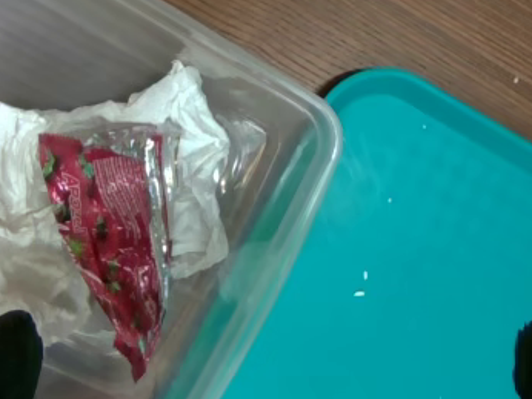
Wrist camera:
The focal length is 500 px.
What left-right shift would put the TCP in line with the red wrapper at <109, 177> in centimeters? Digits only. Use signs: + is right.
-8.0
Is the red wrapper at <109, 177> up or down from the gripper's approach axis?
down
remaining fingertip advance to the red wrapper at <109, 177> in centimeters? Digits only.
13.9
